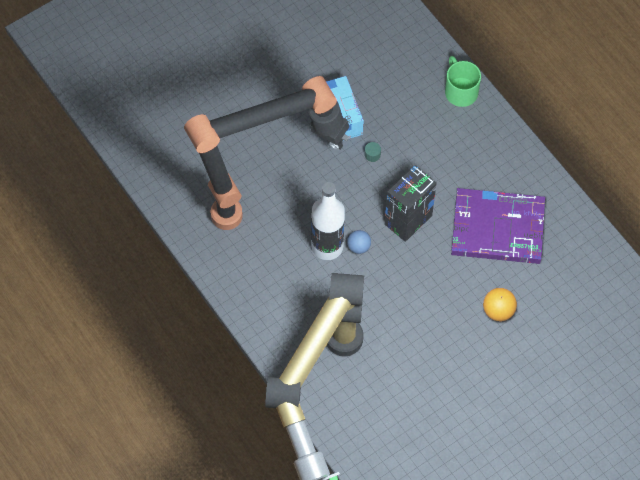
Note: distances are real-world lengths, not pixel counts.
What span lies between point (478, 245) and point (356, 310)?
17.04 inches

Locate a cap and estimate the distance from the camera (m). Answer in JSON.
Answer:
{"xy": [372, 151], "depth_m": 4.681}

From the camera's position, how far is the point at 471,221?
460.2 centimetres

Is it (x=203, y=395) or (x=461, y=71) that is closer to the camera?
(x=461, y=71)

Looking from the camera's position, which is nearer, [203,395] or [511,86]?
[203,395]

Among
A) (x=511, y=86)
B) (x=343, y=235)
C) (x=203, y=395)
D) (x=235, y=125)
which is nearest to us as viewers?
(x=235, y=125)

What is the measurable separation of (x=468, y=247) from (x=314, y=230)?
0.38 meters

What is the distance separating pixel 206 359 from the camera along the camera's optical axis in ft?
17.02

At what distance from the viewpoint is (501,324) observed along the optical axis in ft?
14.81

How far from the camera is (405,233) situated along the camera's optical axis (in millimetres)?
4567

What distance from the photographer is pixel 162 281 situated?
5289 mm

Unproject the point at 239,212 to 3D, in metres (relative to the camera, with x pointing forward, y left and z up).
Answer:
(4.600, 0.192, 0.066)

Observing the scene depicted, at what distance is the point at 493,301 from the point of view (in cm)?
446.6

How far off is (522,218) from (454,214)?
0.539 feet

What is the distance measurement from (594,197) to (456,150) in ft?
2.71

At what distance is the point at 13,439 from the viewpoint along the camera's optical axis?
5087mm

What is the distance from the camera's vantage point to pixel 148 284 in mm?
5285

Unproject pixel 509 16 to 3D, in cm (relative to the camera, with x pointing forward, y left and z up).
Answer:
(567.0, -55.8, 65.8)

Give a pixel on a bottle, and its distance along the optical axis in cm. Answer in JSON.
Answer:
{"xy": [328, 224], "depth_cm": 441.6}
